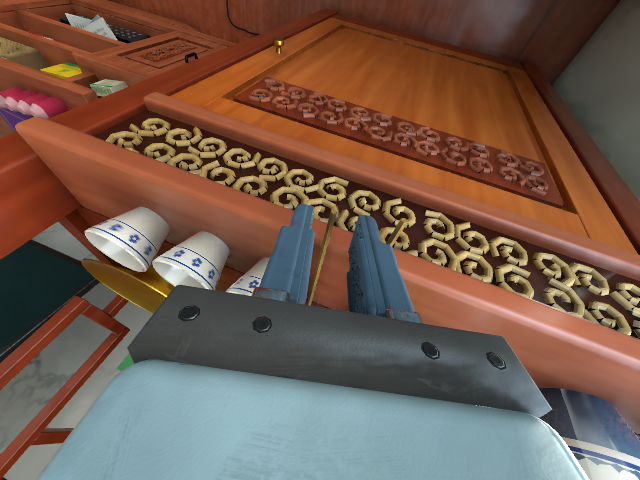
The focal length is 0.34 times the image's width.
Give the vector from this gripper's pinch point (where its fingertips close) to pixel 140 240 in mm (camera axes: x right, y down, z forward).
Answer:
(-169, 7, 65)

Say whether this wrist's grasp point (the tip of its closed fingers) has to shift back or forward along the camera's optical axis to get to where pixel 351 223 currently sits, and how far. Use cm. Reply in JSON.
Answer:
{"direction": "forward", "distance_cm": 9.2}

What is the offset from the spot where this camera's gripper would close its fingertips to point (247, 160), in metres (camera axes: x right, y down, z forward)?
(-0.093, -0.087, 0.133)

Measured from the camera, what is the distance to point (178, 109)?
0.31 meters

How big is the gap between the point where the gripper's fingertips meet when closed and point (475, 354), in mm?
103

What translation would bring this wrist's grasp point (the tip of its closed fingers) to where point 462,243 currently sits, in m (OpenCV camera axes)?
(0.141, 0.010, 0.098)

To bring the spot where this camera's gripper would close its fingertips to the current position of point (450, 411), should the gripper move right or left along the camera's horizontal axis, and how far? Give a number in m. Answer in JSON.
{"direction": "right", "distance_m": 0.019}

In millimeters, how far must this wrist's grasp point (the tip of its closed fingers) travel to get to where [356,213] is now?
115

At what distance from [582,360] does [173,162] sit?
1.312ft

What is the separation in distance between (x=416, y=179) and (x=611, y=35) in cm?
85.4

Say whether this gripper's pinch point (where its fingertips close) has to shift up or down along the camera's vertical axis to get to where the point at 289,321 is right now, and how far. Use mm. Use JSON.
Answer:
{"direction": "down", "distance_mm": 28}

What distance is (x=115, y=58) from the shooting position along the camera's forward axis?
0.77 m

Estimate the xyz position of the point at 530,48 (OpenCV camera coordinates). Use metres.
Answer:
(0.668, -0.607, 0.767)

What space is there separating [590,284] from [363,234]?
27.5 centimetres

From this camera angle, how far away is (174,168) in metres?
0.21

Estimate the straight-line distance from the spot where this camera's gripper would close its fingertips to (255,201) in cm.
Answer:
8.0

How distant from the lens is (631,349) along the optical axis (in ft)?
0.54

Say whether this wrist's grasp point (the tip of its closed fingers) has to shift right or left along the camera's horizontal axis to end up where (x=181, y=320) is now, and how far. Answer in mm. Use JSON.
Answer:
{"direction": "left", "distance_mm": 40}

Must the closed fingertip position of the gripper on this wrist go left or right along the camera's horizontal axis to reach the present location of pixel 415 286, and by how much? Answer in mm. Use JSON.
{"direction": "right", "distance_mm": 64}

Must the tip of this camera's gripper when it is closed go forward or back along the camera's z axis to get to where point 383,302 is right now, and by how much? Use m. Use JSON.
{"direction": "back", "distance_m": 0.066}
